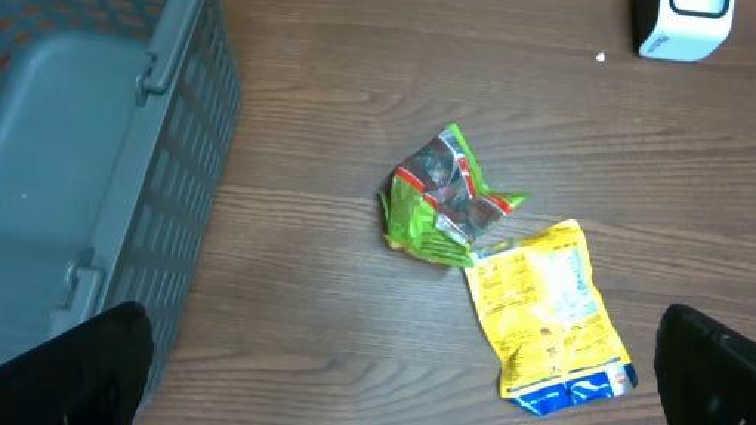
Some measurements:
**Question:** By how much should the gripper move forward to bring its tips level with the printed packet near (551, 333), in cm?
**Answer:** 28.2

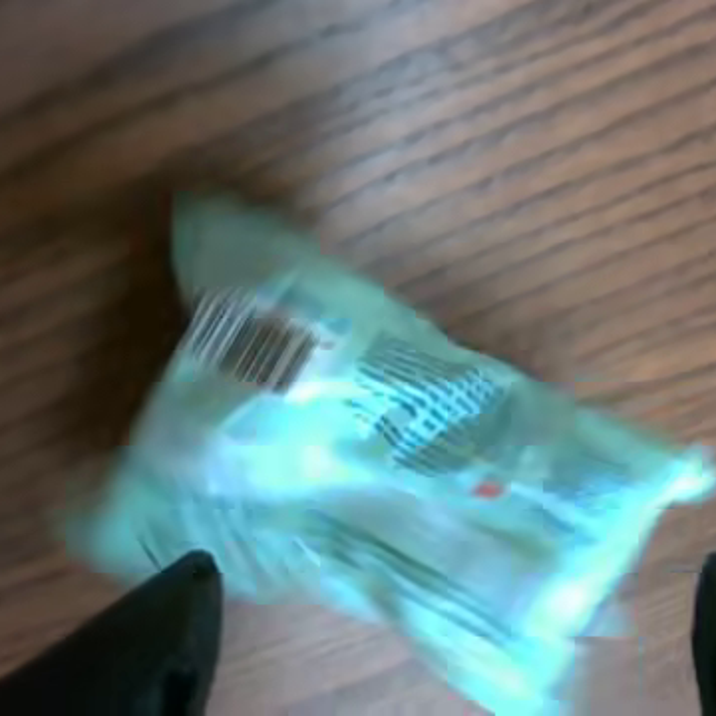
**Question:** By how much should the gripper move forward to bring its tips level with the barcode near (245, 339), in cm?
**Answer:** 3.4

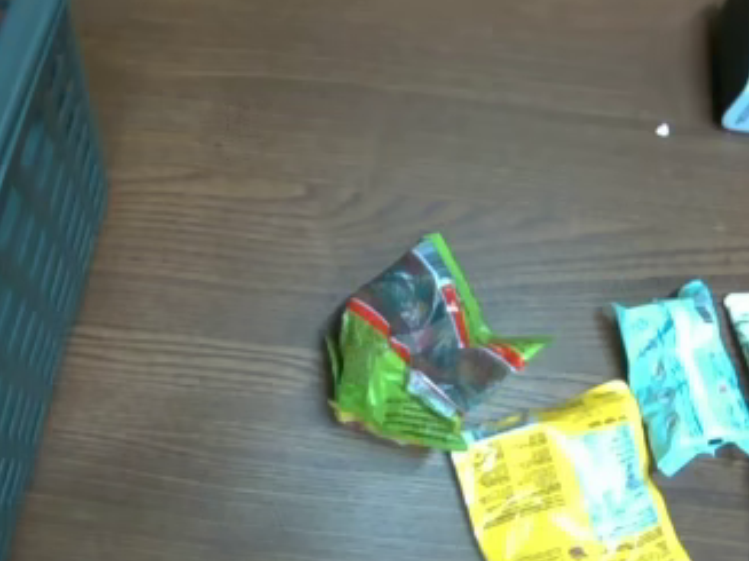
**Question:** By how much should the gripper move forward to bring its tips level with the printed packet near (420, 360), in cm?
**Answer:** 33.4

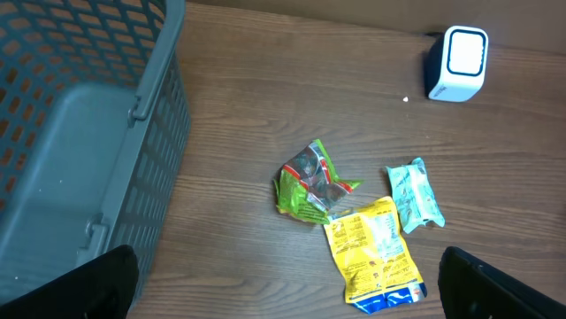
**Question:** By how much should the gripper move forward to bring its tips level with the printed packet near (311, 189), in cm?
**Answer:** 33.3

